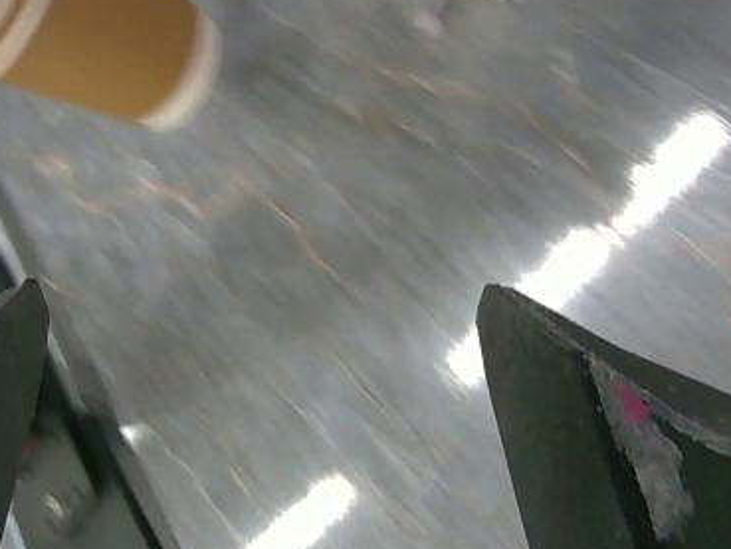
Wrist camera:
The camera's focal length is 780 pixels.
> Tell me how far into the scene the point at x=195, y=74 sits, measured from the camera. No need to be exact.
34 cm.
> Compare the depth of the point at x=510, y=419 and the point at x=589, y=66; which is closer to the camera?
The point at x=510, y=419.
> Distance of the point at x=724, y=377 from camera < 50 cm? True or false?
True.
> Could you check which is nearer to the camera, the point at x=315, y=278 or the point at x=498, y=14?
The point at x=498, y=14.
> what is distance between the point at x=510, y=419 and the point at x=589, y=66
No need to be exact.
19 cm.
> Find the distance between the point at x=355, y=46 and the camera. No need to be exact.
35 cm.
